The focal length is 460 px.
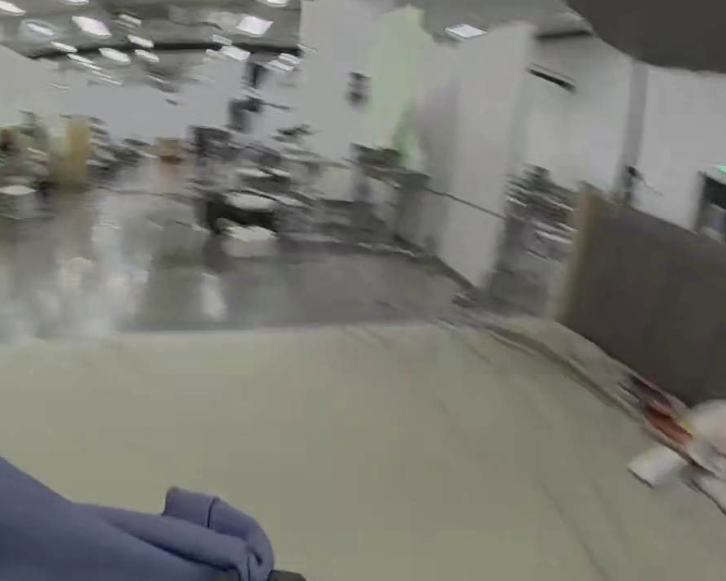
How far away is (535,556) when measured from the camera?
44.0 cm

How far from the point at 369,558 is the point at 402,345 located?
1.804 ft

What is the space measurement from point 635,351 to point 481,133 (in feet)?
7.72

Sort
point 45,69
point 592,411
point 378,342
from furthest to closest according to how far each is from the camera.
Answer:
point 45,69 > point 378,342 > point 592,411

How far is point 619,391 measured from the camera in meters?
0.82

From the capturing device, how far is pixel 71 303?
2.36 meters

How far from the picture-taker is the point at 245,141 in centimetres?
377.3

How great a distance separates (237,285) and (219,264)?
0.53m

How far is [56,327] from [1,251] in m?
2.55

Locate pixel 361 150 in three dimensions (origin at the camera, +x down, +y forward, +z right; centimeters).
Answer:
(-117.2, 380.0, 1.9)

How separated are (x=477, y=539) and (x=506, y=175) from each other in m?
2.60

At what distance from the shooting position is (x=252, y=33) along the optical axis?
6.55 meters

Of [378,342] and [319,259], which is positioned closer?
[378,342]

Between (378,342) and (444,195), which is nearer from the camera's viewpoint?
(378,342)

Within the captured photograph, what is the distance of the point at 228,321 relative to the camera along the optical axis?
2.25m

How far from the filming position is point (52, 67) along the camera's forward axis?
5.34 metres

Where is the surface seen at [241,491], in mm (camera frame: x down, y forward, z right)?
(232, 486, -136)

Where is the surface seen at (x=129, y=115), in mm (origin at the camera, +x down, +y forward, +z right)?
(-2805, 6112, -3331)

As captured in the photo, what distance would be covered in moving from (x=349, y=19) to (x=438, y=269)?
3.88m

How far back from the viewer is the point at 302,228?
431.6 centimetres

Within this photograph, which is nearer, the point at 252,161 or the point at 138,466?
the point at 138,466

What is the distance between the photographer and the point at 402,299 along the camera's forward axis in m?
2.80

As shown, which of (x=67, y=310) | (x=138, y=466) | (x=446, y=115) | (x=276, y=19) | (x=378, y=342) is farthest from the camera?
(x=276, y=19)
